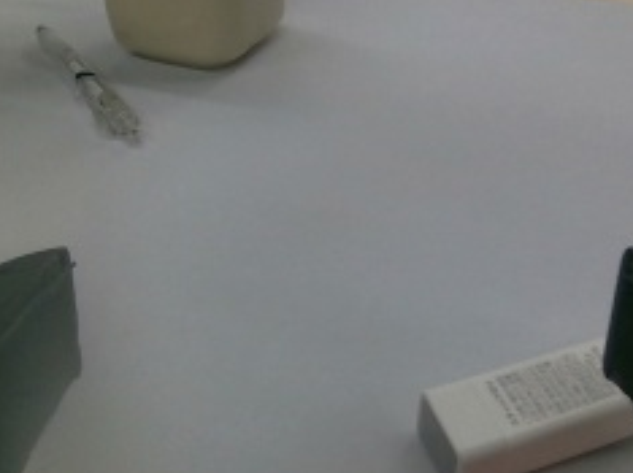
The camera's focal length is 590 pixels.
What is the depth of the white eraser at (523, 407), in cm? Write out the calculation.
Real size ≈ 2.3 cm
Opposite edges: (509, 369), (544, 465)
Size in pixels = √((544 − 509)² + (465 − 369)²) = 102 px
Distance from the camera = focal length × real size ÷ size in pixels = 590 × 2.3 ÷ 102 = 13.3 cm
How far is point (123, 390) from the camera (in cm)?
16.3
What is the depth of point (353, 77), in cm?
30.1
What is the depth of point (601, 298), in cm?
18.4
